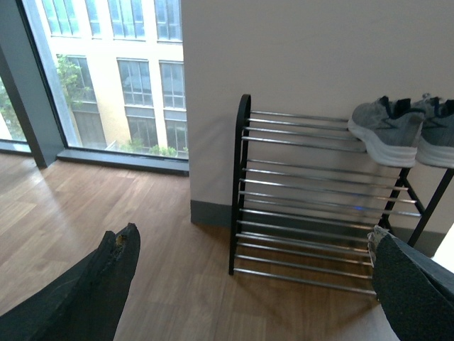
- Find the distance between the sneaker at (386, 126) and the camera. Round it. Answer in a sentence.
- The camera sees the sneaker at (386, 126) at a depth of 52 cm.
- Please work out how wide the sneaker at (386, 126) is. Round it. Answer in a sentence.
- The width of the sneaker at (386, 126) is 13 cm.
